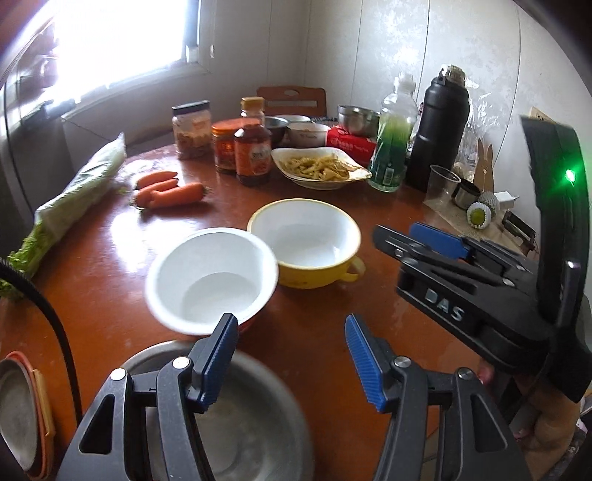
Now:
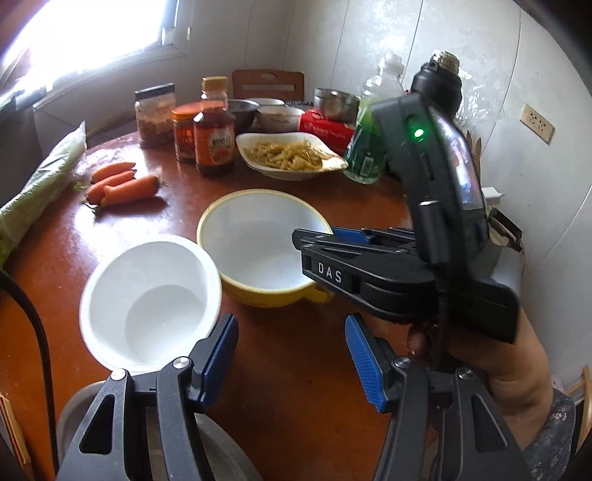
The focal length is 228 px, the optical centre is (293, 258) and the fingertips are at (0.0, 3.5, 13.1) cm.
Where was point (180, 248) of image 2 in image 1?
[239, 238]
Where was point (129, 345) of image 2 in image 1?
[188, 320]
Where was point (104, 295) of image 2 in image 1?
[168, 275]
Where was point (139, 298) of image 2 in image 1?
[197, 281]
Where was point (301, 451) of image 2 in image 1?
[333, 414]
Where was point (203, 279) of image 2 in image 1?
[260, 261]
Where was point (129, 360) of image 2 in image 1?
[194, 330]
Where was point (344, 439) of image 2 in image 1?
[365, 409]
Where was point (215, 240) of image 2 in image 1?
[264, 237]
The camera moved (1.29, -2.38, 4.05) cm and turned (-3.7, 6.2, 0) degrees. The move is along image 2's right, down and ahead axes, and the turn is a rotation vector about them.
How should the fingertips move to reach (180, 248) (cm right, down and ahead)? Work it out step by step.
Match in image 1: (239, 238)
Lens distortion: too large to triangulate
Estimated depth ≈ 15.3 cm
Right of the camera ≈ -8.4 cm
Down from the camera ≈ -0.8 cm
From the fingertips = (right, down, depth) − fingertips = (-8.4, -0.8, 15.3) − (0.0, 3.5, 13.1) = (-8.4, -4.3, 2.2) cm
Between the fingers? no
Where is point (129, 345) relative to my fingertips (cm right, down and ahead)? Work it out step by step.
Match in image 1: (188, 320)
Lens distortion: too large to triangulate
Estimated depth ≈ 13.7 cm
Right of the camera ≈ -13.2 cm
Down from the camera ≈ 6.9 cm
From the fingertips = (right, down, depth) − fingertips = (-13.2, 6.9, 13.7) − (0.0, 3.5, 13.1) = (-13.2, 3.4, 0.6) cm
Between the fingers? no
